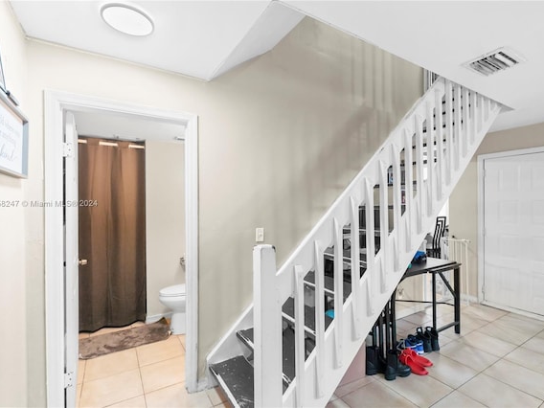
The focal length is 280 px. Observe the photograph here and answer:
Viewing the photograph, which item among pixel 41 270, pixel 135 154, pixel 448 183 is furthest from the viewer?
pixel 135 154

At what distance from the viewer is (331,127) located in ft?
8.96

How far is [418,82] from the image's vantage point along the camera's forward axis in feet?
11.1

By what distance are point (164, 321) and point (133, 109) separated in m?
2.63

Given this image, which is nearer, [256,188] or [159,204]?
[256,188]

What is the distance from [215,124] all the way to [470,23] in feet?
5.51

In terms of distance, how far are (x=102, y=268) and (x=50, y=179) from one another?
198cm

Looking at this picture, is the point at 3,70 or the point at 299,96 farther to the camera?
the point at 299,96

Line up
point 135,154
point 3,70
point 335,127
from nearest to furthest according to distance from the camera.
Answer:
point 3,70, point 335,127, point 135,154

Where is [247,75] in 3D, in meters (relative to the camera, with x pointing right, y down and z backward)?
(-0.19, -1.04, -2.29)

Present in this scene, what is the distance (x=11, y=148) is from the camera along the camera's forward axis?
1295 millimetres

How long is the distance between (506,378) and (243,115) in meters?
2.96

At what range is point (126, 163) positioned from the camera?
3406 mm

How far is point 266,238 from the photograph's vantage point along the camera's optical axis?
237cm

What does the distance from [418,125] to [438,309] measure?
2.67 m

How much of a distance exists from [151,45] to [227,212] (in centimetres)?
119

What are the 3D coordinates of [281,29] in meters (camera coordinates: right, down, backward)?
(0.07, -1.30, -2.10)

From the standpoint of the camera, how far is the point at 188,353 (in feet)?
6.89

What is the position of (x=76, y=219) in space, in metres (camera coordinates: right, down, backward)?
(-1.28, 0.10, -1.89)

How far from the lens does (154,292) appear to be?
3.54 metres

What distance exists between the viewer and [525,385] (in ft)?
6.88

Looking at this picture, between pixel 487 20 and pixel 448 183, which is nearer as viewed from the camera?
pixel 487 20

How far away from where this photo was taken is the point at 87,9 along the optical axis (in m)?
1.41
